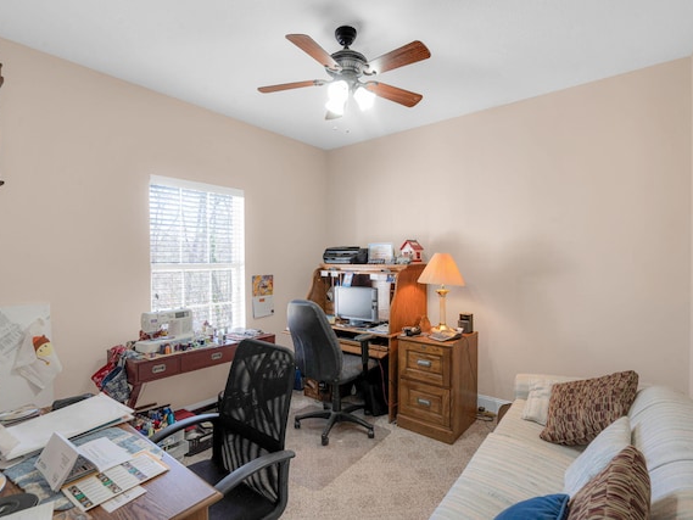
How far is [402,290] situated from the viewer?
325 centimetres

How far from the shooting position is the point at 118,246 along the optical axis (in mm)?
2703

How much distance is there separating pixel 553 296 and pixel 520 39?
187 centimetres

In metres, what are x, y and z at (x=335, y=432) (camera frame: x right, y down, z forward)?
(-0.09, 1.38, 2.89)

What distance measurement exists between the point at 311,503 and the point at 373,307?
1.71m

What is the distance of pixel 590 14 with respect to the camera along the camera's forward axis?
6.48 feet

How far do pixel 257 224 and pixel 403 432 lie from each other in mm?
2326

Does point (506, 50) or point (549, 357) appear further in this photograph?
point (549, 357)

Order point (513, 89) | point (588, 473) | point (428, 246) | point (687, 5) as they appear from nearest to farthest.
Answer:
point (588, 473)
point (687, 5)
point (513, 89)
point (428, 246)

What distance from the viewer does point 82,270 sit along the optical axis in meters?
2.52

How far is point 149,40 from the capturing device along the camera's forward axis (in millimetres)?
2205

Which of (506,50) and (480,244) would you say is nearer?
(506,50)

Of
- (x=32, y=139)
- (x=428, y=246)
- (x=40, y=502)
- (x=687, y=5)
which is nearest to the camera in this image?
(x=40, y=502)

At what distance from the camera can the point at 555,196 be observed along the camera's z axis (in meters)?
2.90

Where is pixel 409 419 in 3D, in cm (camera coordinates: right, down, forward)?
(51, 128, 292)

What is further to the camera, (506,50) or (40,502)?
(506,50)

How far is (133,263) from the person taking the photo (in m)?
2.78

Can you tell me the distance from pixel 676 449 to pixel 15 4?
11.6 ft

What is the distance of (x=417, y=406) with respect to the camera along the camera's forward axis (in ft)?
9.52

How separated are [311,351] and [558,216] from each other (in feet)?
7.27

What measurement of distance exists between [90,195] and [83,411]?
1.71 meters

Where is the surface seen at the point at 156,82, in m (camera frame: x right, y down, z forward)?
(-1.44, -1.35, 2.73)

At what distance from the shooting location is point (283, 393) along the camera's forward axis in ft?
4.80
